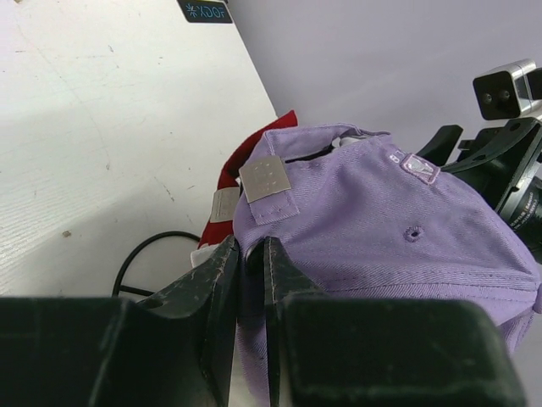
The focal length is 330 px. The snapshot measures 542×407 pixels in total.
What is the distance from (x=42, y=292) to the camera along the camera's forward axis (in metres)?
0.250

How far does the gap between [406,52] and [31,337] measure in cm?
56.0

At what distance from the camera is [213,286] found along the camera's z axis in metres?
0.088

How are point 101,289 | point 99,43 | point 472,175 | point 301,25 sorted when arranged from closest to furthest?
point 472,175
point 101,289
point 99,43
point 301,25

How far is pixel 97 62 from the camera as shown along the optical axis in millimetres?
332

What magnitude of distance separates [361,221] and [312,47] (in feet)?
1.605

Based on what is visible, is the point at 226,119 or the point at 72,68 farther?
the point at 226,119

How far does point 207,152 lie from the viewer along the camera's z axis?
42.0cm

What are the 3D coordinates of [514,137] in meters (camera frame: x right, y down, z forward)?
(0.169, -0.047, 0.223)

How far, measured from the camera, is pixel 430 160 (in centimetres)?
28.7

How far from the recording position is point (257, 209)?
140 millimetres

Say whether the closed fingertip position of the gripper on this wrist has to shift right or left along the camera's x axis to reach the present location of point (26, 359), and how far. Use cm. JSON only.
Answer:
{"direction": "left", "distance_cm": 1.7}

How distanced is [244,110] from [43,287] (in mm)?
351

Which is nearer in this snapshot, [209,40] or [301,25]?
[209,40]

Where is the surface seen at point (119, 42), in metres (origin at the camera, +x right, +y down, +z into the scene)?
(-0.158, -0.178, 0.358)

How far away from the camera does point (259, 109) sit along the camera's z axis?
531mm

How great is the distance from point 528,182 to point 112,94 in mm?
370

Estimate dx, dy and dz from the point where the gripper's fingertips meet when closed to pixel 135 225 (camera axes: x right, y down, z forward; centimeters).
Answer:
(-12.0, 0.1, 17.3)

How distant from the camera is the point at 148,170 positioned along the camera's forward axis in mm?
348

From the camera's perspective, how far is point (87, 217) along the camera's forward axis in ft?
0.948

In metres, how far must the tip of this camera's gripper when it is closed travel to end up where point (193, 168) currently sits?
0.266

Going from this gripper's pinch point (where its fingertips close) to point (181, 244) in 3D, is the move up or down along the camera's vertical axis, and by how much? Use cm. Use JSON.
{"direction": "down", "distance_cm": 2.4}

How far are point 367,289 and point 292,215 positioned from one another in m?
0.041

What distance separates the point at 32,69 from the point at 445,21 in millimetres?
494

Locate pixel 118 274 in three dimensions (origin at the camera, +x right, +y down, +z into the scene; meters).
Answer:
(-0.132, 0.061, 0.298)

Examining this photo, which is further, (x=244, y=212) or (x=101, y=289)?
(x=101, y=289)

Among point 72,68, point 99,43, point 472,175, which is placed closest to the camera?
point 472,175
